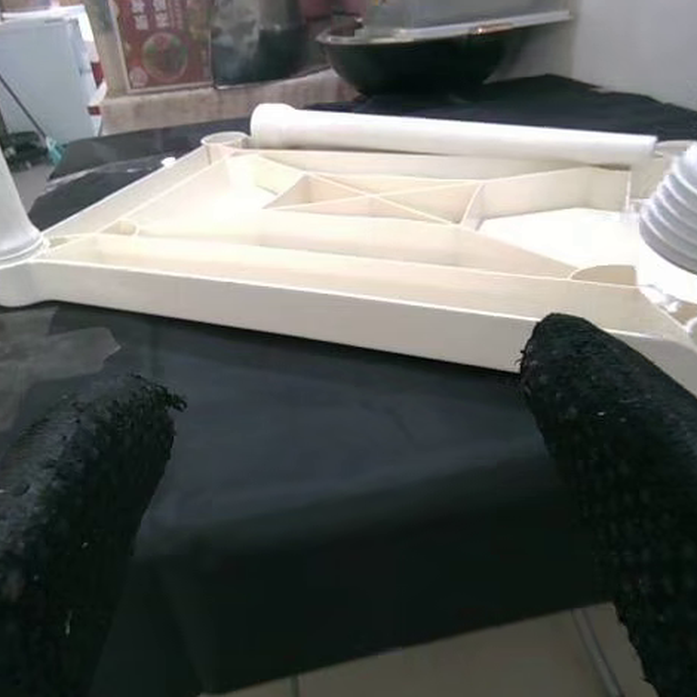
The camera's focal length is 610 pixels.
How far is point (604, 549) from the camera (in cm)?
7.7
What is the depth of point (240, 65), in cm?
111.9
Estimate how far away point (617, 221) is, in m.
0.446
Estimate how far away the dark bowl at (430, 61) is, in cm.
94.0
